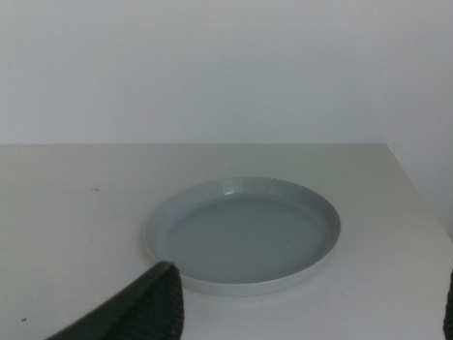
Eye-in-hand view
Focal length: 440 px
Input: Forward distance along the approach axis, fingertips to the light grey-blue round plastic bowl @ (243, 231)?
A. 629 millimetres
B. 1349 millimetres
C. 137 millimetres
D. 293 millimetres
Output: D. 293 millimetres
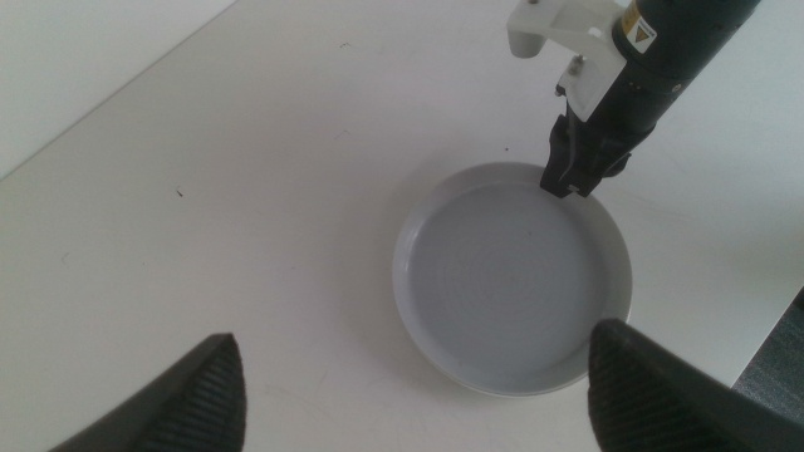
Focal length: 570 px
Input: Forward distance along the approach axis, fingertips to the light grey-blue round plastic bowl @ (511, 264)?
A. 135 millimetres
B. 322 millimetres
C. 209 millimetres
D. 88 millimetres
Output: B. 322 millimetres
